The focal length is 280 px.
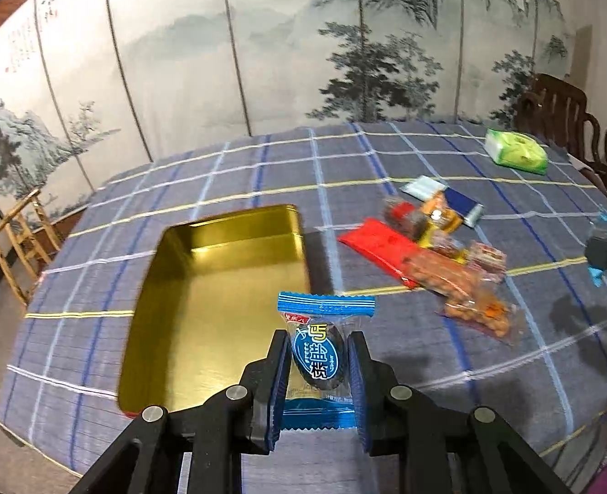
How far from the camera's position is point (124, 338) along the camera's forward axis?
273 millimetres

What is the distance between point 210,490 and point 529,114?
1.687m

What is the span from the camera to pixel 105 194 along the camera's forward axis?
1.933ft

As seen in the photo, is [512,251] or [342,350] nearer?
[342,350]

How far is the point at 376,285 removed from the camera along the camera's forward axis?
29.2 cm

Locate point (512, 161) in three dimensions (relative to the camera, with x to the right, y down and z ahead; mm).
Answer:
(432, -189, 449)

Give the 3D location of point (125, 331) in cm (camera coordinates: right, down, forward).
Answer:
(-21.9, 9.8, 28.1)

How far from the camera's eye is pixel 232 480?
0.044 meters

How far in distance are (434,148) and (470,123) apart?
0.964m

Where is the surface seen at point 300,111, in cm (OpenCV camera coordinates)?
(-1.8, -57.1, 108.8)

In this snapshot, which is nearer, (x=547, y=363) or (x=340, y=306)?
(x=340, y=306)

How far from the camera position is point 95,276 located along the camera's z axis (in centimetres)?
36.1

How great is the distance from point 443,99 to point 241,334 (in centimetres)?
133.7

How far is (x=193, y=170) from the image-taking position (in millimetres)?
570

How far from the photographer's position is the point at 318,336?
104 millimetres

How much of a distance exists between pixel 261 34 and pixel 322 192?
87.0cm

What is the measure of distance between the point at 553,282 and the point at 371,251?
0.253 meters

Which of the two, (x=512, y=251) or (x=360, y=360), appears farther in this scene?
(x=512, y=251)

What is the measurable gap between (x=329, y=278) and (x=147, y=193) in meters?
0.450

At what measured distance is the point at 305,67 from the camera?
953 millimetres

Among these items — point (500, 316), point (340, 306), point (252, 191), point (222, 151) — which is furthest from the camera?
point (222, 151)

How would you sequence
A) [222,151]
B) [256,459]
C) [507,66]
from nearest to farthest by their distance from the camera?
[256,459] → [222,151] → [507,66]

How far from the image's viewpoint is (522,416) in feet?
0.518
